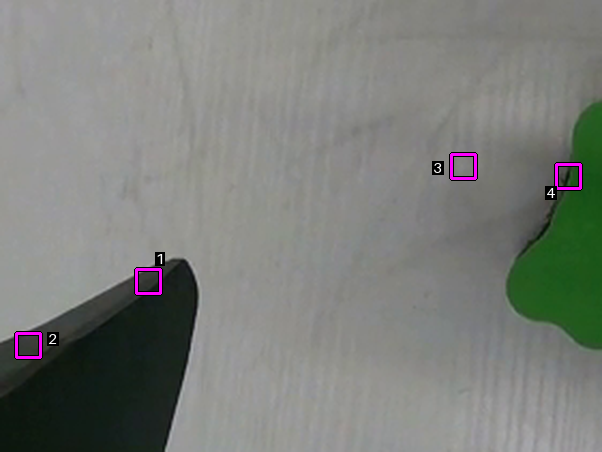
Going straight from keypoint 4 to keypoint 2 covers 0.177 m.
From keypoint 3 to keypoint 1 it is 0.157 m.
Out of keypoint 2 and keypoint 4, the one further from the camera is keypoint 4.
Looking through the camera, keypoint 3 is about 0.272 m away.
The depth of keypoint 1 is 0.139 m.
